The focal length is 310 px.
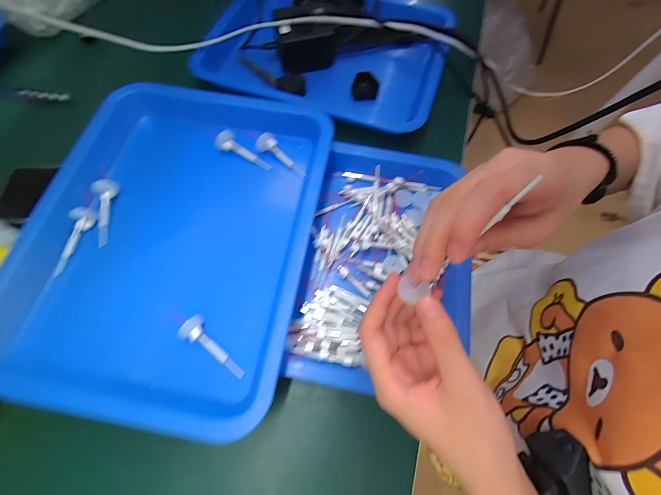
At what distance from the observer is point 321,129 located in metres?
0.348

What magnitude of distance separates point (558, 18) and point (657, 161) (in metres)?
1.831

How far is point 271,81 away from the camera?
1.455ft

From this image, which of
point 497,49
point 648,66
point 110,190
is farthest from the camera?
point 497,49

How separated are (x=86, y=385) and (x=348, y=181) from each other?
1.042ft

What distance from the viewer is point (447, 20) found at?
17.40 inches

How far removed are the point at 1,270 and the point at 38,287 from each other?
0.126 feet

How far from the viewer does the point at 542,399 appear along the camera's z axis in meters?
0.289

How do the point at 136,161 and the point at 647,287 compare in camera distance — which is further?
the point at 136,161

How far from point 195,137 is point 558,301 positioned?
1.392 feet

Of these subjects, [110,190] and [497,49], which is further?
[497,49]

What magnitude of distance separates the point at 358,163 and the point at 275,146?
9.9cm

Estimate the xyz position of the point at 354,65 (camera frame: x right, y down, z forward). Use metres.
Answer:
(0.035, -0.269, 0.451)

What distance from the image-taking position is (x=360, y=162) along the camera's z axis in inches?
14.40

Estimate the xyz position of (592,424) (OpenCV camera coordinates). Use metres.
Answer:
(0.193, 0.131, 0.225)

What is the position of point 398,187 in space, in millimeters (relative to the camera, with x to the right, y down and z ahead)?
(81, -72, 365)

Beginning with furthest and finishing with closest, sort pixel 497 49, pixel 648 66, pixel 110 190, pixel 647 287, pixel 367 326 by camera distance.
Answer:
pixel 497 49 > pixel 648 66 > pixel 110 190 > pixel 647 287 > pixel 367 326

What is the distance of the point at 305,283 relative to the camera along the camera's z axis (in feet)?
1.061

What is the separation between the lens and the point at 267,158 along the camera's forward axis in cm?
34.5

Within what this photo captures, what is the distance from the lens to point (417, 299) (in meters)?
0.192

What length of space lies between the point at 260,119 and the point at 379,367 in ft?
0.966

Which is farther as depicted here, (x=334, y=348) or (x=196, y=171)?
(x=196, y=171)

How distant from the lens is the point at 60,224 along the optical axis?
302 millimetres
